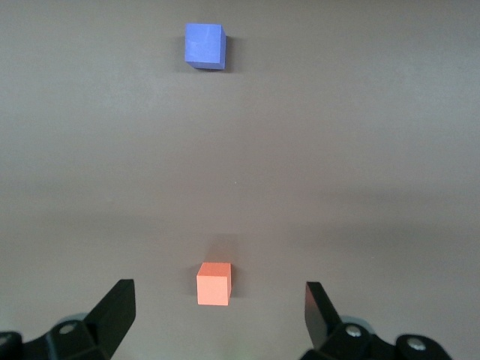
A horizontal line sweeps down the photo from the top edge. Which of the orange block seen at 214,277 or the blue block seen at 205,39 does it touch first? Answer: the blue block
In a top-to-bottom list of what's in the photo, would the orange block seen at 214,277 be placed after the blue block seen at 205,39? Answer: yes
